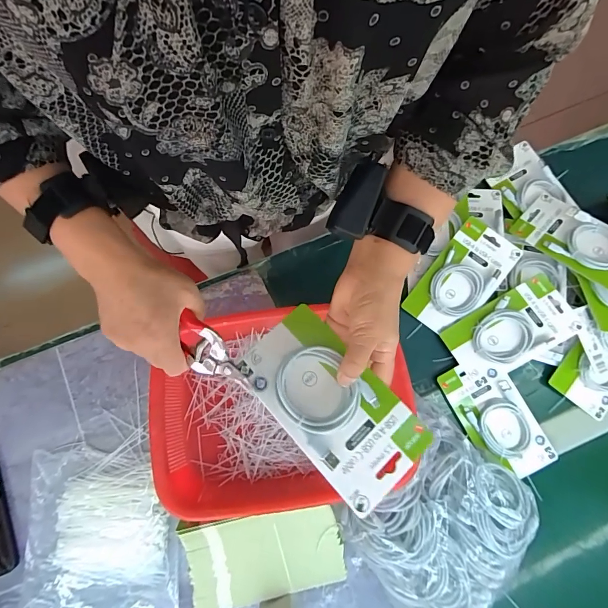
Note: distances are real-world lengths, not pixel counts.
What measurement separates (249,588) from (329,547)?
0.336 ft

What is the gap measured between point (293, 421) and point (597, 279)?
1.749 ft

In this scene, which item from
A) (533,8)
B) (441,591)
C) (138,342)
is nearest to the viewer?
(533,8)

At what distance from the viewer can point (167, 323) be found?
13.23 inches

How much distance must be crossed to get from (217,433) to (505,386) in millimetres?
435

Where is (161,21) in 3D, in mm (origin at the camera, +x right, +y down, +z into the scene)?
(-68, -134, 161)

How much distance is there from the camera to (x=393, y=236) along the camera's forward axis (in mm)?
327

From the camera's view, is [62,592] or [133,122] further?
[62,592]

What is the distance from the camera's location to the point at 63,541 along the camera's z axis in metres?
0.498

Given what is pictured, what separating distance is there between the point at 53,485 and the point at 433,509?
523 mm

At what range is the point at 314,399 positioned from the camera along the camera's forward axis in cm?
36.5

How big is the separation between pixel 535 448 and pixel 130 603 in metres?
0.614

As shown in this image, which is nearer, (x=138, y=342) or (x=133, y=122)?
(x=133, y=122)

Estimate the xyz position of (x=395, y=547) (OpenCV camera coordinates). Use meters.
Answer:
(0.107, 0.289, 0.463)

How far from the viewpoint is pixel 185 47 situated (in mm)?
171

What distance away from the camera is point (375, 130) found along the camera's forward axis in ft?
0.949

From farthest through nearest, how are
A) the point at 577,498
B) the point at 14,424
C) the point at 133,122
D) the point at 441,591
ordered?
the point at 577,498 → the point at 14,424 → the point at 441,591 → the point at 133,122

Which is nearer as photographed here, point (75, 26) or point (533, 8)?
point (75, 26)

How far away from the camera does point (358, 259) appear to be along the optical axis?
0.357m

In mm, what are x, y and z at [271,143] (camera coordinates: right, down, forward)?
(-26, -125, 276)

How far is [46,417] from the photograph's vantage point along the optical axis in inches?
20.90

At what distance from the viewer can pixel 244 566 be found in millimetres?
440

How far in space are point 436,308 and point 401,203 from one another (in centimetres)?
30.7
